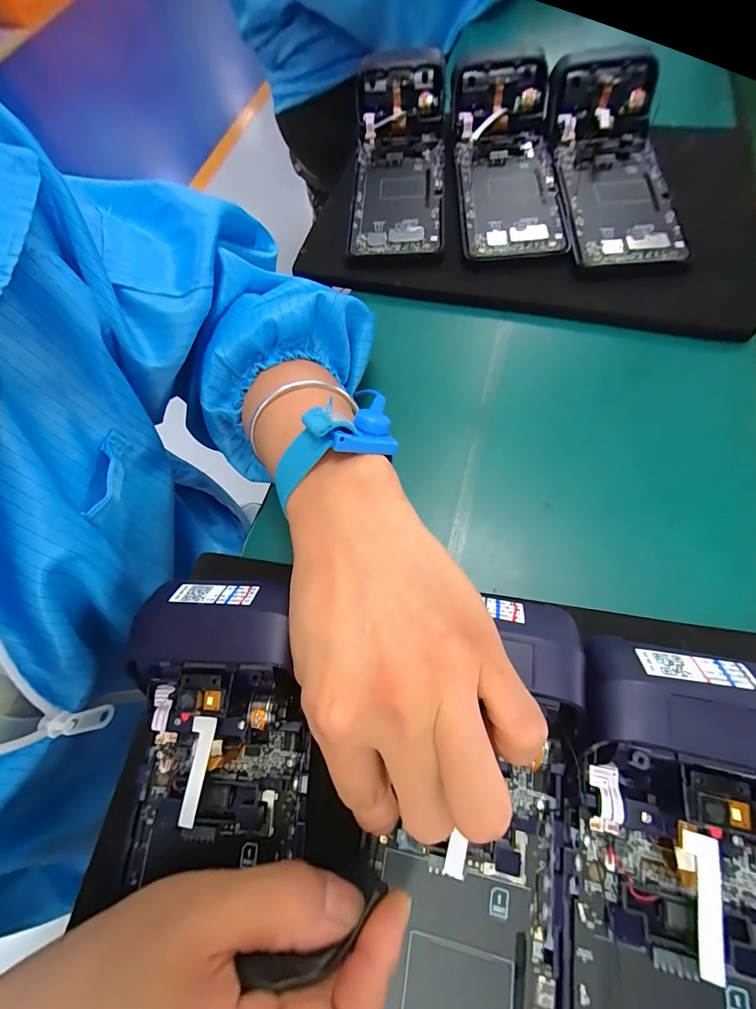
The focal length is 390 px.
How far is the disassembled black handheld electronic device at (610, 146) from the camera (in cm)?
30.2
